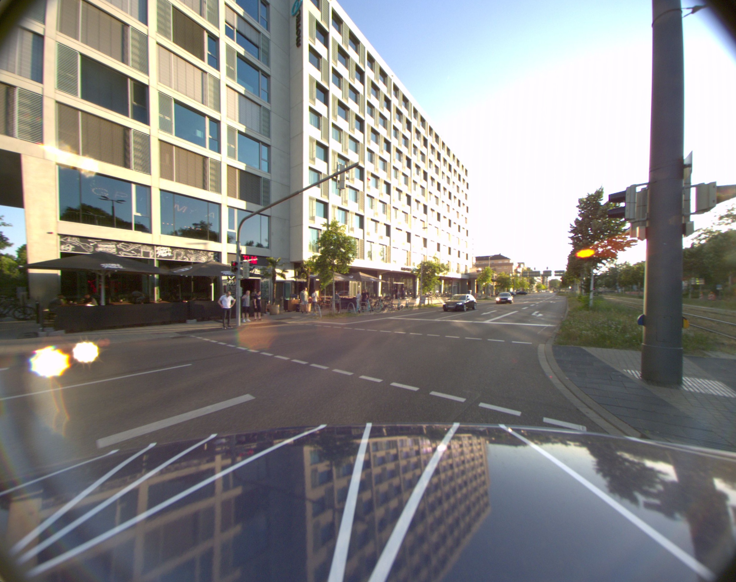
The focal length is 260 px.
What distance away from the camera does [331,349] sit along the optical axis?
7956 mm

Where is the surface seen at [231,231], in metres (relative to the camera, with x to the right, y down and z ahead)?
(-11.02, -4.97, 20.66)

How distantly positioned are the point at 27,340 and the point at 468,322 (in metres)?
18.4

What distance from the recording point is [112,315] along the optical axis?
36.3 ft

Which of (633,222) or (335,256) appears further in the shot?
(335,256)

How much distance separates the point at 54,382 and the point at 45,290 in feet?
42.7

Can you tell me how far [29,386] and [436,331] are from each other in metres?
11.1

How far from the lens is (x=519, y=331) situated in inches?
408

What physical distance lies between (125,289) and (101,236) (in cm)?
4684

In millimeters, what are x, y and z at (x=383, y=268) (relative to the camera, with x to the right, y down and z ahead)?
(1743, -3220, 32214)

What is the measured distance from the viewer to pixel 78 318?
10.3 metres

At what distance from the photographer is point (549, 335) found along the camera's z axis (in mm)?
9457

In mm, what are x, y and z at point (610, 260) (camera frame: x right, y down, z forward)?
(14998, -2079, 16079)

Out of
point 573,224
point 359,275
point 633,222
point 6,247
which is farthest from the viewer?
point 359,275

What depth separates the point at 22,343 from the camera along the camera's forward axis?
898 centimetres

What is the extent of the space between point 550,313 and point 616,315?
9182 millimetres

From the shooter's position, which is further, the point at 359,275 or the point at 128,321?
the point at 359,275

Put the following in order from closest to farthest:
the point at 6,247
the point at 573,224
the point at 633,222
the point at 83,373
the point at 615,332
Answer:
the point at 633,222 < the point at 83,373 < the point at 615,332 < the point at 6,247 < the point at 573,224

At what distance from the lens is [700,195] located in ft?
12.5

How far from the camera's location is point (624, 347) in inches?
279

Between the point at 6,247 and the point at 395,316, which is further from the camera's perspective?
the point at 395,316

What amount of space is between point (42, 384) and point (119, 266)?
30.6 feet

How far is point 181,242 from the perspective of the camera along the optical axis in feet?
58.4
